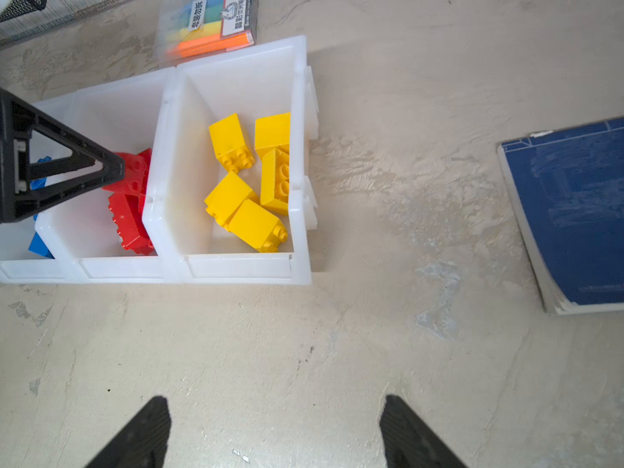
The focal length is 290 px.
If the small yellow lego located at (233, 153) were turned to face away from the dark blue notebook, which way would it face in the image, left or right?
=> left
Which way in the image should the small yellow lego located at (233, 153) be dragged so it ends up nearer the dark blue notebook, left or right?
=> right
